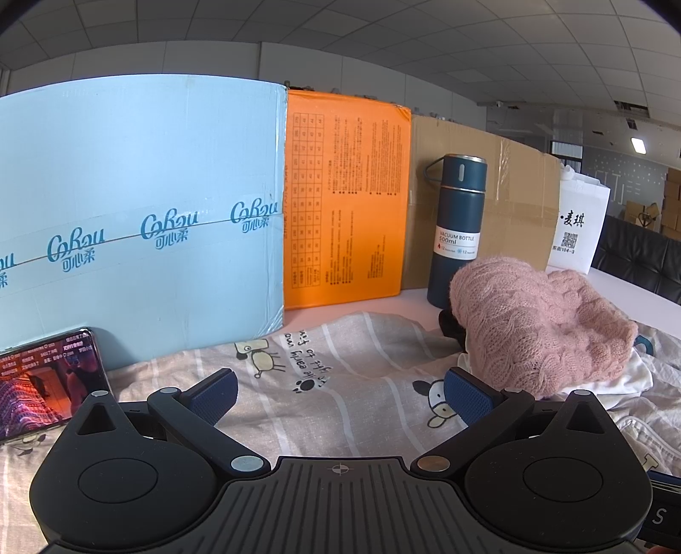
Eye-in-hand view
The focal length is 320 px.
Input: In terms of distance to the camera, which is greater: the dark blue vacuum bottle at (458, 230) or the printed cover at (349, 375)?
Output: dark blue vacuum bottle
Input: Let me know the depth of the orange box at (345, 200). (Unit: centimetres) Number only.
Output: 39.7
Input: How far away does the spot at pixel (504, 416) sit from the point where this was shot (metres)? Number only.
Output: 0.075
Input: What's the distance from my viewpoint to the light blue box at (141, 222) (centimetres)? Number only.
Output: 21.8
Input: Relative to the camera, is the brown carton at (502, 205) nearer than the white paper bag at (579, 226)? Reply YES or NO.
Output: YES
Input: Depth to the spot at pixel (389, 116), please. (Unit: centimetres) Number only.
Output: 37.7
